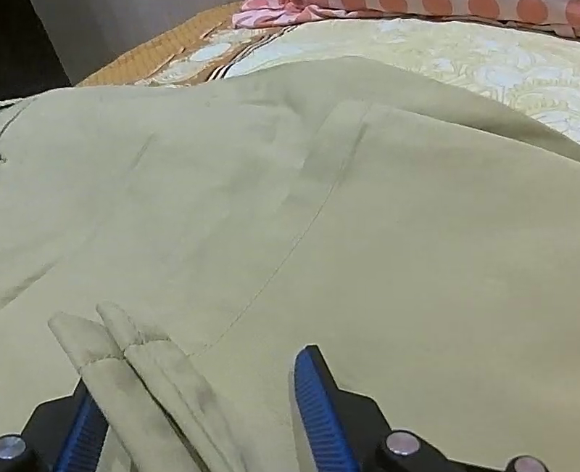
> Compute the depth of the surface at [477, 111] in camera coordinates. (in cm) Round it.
19 cm
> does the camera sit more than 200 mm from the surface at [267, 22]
yep
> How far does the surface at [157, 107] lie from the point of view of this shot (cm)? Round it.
26 cm
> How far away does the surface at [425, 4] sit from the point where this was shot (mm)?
356 mm
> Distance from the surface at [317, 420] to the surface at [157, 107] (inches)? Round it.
9 in
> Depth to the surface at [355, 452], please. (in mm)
79 mm
